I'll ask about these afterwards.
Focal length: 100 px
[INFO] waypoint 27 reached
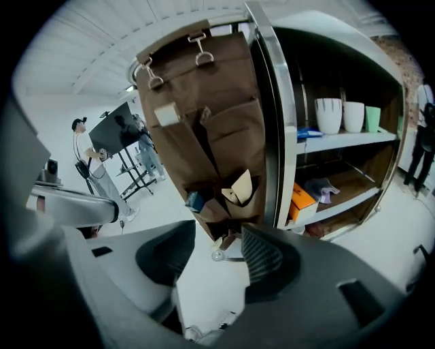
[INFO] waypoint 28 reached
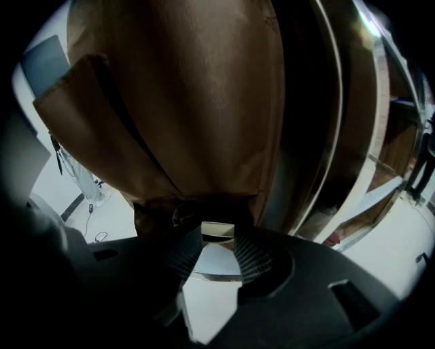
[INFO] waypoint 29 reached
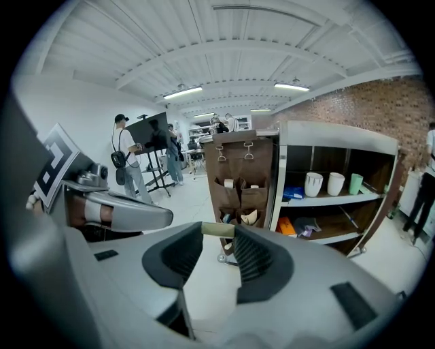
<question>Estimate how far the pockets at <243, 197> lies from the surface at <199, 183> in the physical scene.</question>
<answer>236.2 cm</answer>
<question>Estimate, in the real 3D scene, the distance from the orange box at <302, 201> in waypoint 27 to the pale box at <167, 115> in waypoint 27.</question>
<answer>43.4 cm</answer>
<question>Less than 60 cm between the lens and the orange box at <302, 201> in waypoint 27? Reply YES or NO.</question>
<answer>YES</answer>
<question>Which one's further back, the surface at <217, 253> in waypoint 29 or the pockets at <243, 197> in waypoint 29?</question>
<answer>the surface at <217, 253> in waypoint 29</answer>
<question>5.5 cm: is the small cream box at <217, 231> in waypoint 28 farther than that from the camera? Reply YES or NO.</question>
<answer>YES</answer>
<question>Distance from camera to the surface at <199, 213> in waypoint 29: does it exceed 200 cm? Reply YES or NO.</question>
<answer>NO</answer>
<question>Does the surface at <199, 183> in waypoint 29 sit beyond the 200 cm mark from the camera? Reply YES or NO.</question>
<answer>YES</answer>
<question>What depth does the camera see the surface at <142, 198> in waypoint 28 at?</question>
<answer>11.6 cm</answer>
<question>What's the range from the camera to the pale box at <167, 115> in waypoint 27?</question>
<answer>13.0 cm</answer>
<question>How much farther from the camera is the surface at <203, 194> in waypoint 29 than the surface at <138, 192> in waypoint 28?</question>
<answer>196.7 cm</answer>
